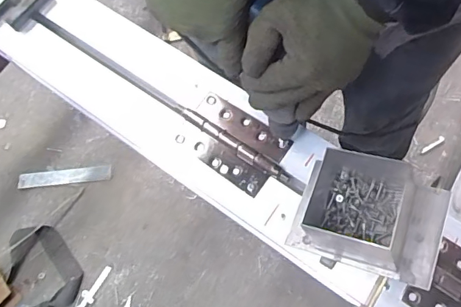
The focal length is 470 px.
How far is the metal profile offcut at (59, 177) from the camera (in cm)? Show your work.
Edge pixels: (18, 181), (111, 172)
True size ≈ 25.6 cm
Apparent size = √((111 - 18)² + (181 - 172)²) = 93 px
Distance from the camera = focal length · true size / apparent size = 470 · 25.6 / 93 = 129.4 cm
